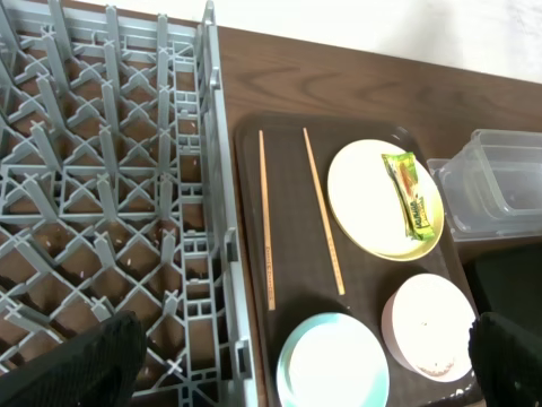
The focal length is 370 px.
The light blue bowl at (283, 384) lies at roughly 36.7 cm from the camera.
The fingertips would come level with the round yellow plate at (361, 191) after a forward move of 40.6 cm.
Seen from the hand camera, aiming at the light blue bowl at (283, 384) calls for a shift down.
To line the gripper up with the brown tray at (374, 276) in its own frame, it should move 9.2 cm to the right and 22.0 cm down.
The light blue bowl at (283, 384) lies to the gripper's left.
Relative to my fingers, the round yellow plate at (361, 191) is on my right.
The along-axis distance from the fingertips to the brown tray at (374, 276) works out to 31.4 cm.
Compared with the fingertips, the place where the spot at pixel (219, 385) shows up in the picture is lower.
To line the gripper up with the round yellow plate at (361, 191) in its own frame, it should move 8.3 cm to the right and 14.2 cm down.
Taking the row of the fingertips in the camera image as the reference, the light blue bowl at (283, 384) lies below it.
